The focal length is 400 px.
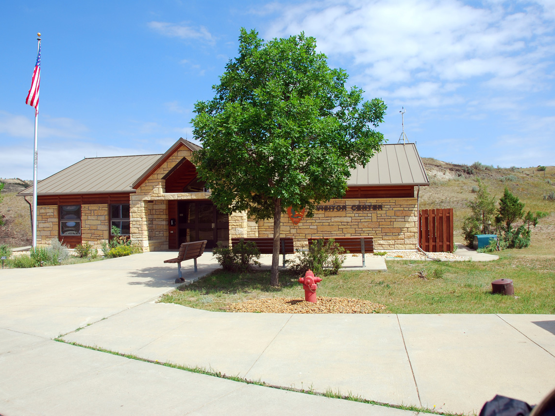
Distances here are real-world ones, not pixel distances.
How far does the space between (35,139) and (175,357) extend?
14539 mm

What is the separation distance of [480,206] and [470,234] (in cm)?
137

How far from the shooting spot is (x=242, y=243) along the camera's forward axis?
36.9 ft

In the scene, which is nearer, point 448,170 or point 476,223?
point 476,223

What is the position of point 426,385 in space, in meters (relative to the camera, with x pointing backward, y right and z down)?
(-3.80, 1.40, 1.67)

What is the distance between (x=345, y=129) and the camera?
9.27 m

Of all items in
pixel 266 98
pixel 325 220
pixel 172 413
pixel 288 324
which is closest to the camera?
pixel 172 413

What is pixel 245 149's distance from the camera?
8418mm

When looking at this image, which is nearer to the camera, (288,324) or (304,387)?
(304,387)

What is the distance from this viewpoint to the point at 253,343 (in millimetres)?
5120

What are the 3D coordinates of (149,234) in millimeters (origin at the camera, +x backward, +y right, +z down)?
(-17661, -5690, 1182)

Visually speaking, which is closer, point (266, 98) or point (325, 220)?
point (266, 98)

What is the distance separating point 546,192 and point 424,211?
111ft

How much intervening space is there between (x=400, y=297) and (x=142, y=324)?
4856 millimetres

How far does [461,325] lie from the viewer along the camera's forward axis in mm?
5616

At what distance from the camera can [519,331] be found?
5296 mm

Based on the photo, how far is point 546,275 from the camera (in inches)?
393

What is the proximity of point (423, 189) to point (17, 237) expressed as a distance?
39.6m

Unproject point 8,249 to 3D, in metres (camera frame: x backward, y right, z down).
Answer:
(-15.08, -10.24, 1.59)

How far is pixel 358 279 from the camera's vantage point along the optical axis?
10.1 metres

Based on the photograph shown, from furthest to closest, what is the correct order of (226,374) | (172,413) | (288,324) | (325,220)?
(325,220) → (288,324) → (226,374) → (172,413)

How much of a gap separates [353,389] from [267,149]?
5030 mm

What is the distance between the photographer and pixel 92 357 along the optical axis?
186 inches
